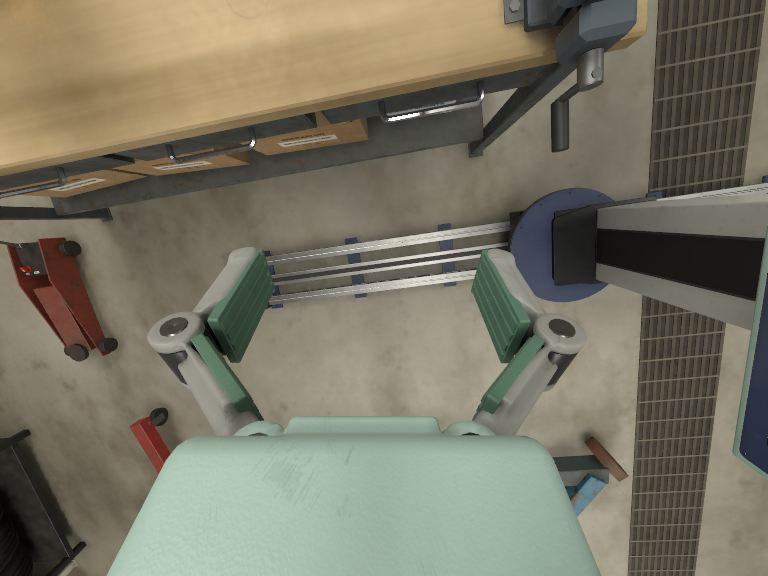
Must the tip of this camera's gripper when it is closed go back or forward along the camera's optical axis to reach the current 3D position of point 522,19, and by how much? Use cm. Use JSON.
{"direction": "forward", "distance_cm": 26.4}

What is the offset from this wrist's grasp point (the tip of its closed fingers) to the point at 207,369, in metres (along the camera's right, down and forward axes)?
(-0.044, 0.031, -0.056)

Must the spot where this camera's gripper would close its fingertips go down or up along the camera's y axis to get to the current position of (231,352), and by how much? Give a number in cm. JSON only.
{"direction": "down", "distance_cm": 3.2}

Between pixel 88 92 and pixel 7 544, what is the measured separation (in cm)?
292.4

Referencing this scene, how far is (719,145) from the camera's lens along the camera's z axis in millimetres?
1181

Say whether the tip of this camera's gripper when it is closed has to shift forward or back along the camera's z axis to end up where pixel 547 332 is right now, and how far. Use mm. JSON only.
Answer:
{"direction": "back", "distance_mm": 46}

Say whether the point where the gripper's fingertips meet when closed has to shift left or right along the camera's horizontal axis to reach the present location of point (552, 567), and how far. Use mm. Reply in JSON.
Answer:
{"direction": "right", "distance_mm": 29}

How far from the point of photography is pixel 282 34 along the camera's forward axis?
43.2cm

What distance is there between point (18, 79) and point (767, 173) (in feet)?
7.580

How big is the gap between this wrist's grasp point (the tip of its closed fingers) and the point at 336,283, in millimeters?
1341

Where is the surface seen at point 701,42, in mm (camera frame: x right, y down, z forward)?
(1220, -944, 1109)

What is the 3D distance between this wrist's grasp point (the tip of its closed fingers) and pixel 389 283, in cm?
125.8

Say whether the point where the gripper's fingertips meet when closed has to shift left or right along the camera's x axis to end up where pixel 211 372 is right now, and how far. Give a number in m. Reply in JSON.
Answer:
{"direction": "left", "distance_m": 0.042}

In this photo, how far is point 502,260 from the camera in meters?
0.120

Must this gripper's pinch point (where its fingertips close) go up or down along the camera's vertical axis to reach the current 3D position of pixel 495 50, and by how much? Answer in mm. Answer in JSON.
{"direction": "up", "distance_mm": 333}

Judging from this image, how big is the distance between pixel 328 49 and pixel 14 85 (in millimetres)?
535

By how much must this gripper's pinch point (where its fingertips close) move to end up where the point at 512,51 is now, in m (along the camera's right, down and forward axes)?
(0.189, -0.330, 0.278)

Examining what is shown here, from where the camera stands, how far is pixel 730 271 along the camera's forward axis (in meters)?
0.628

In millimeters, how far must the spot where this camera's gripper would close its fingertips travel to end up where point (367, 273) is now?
1299

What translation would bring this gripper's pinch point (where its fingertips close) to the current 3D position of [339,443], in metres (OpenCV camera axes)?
(-0.003, 0.037, -0.083)
